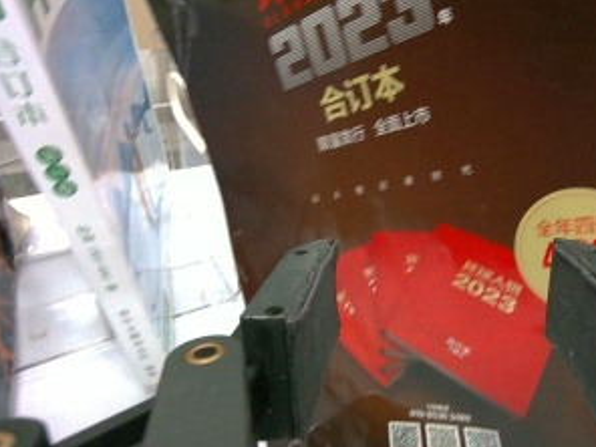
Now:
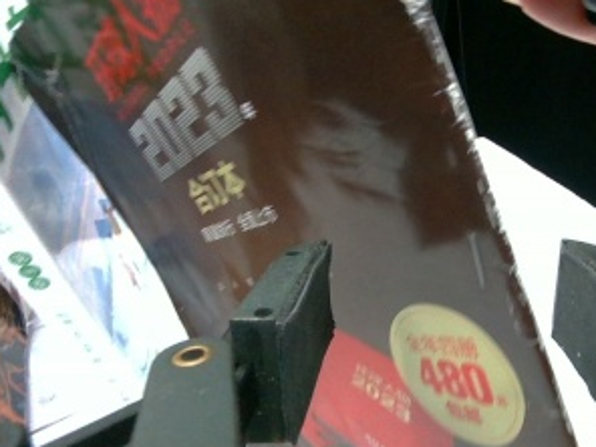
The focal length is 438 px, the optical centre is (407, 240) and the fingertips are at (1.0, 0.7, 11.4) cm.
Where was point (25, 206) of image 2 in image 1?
[60, 89]
